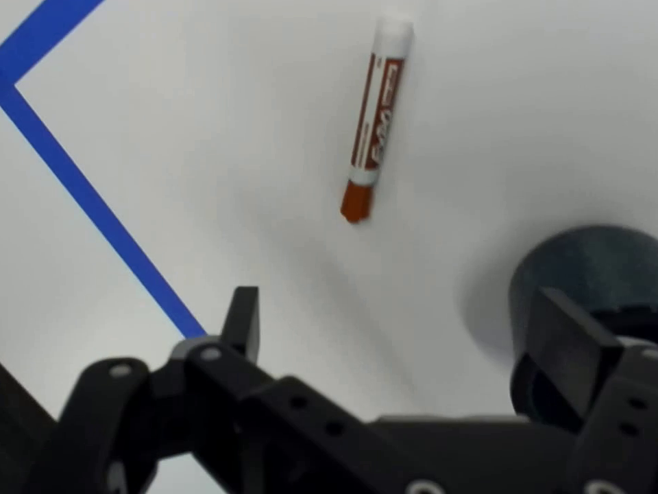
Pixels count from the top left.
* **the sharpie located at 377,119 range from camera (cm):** 28.6
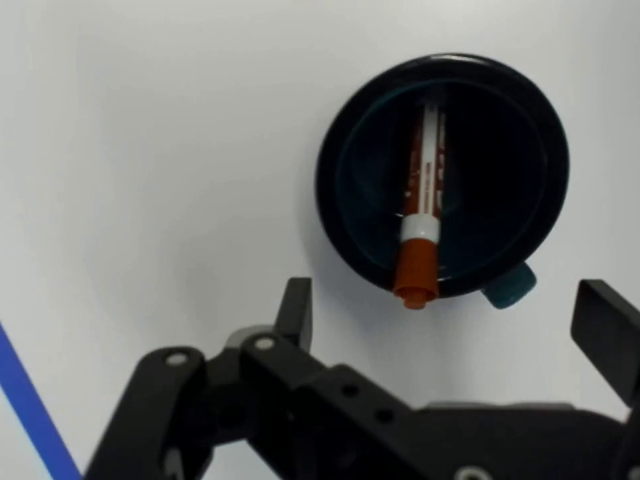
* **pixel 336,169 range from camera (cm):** 20.0
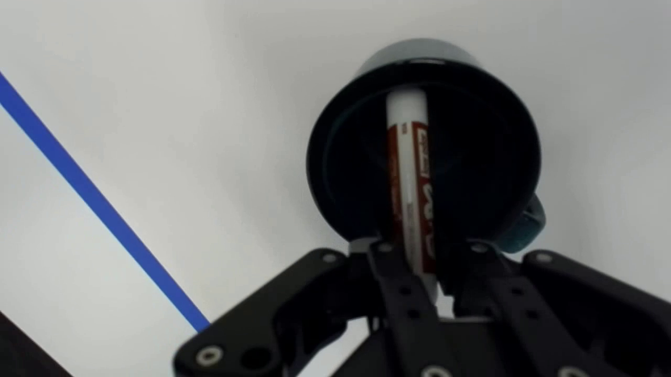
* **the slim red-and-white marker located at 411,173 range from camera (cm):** 15.1
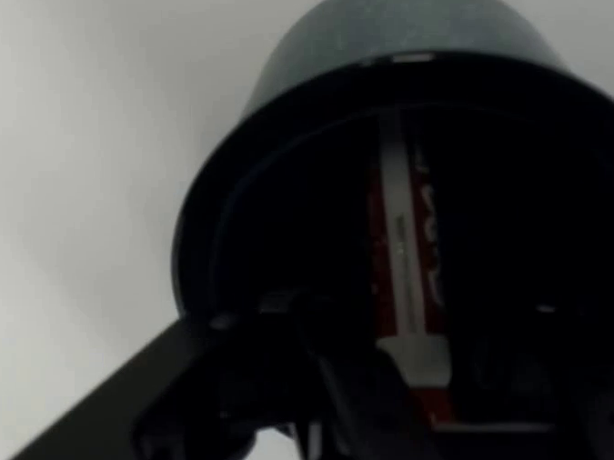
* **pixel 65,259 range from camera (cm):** 25.3
